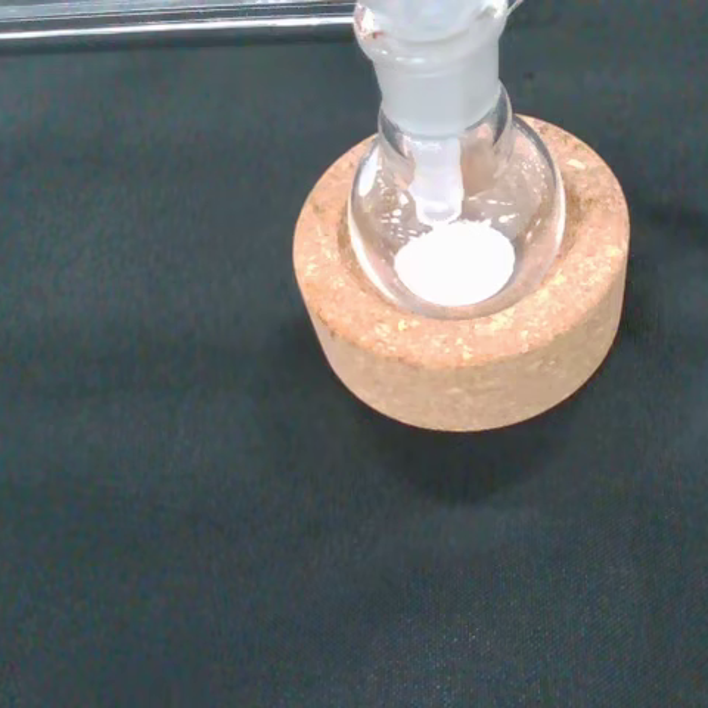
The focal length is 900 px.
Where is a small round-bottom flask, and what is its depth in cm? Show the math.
Position in the image: (459, 195)
Opposite edges: (362, 159), (550, 159)
Apparent span = 550 - 362 = 188 px
Actual span ≈ 4.2 cm
Distance = focal length * actual span / apparent span = 900 * 4.2 / 188 = 20.1 cm
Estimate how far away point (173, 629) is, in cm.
19.2
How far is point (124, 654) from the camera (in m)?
0.190
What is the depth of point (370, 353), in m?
0.191
